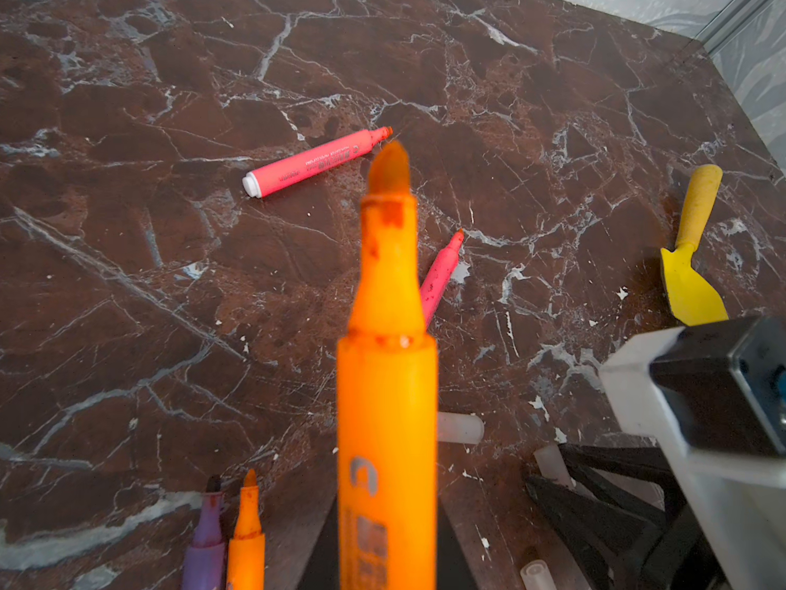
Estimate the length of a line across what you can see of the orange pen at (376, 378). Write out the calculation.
Real size ≈ 1.4 cm
Opposite edges: (337, 378), (437, 378)
Size in pixels = 437 − 337 = 100 px
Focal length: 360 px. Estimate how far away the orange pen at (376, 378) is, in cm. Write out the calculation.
Distance = focal length × real size ÷ size in pixels = 360 × 1.4 ÷ 100 = 5.0 cm
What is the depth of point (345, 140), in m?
0.252
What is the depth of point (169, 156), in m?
0.223
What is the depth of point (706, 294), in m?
0.321
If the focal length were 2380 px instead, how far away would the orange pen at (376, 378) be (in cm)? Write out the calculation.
Distance = focal length × real size ÷ size in pixels = 2380 × 1.4 ÷ 100 = 33.3 cm
